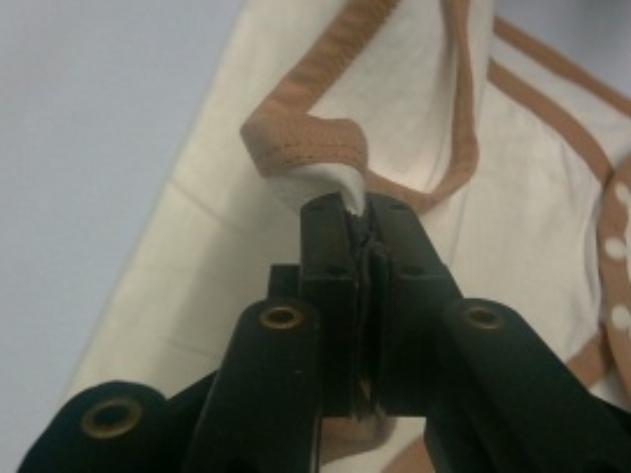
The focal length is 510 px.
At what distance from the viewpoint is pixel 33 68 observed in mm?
276

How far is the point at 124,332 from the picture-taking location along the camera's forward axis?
206mm

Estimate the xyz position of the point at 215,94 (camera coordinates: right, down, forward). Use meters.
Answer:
(-0.052, -0.073, 0.258)

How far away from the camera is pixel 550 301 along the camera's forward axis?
201 mm

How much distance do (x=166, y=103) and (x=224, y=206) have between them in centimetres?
7.2

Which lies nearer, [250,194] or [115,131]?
[250,194]

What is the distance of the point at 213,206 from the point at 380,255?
154mm

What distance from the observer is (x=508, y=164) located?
0.229 metres

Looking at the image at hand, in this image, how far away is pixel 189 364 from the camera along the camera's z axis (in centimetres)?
19.9

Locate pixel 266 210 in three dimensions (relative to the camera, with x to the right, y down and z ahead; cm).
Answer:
(-2.2, -1.2, 22.6)

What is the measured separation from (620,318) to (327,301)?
161mm

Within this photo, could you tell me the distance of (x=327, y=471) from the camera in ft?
0.588

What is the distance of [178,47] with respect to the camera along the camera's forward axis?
0.901 feet

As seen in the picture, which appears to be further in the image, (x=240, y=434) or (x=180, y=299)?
(x=180, y=299)

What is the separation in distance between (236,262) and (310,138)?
0.372ft

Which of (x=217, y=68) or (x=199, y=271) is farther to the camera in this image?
(x=217, y=68)

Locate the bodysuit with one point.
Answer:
(359, 92)

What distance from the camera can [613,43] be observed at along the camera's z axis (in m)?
0.259
